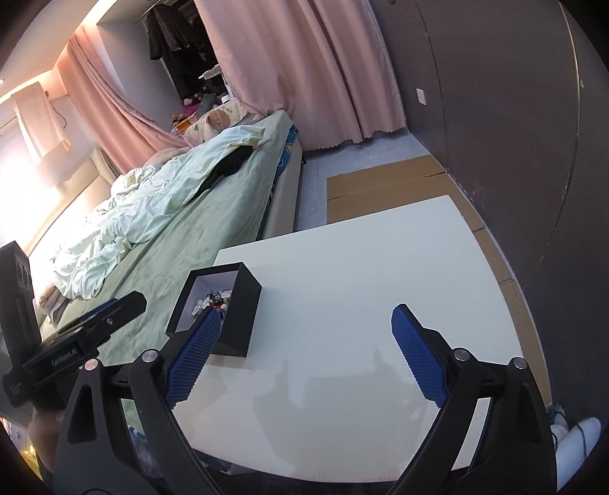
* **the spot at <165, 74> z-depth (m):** 1.77
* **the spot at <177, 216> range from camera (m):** 0.72
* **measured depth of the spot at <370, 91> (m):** 1.29
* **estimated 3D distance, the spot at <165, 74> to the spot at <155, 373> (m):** 3.03
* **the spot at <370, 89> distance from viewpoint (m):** 1.28
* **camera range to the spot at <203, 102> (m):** 1.96
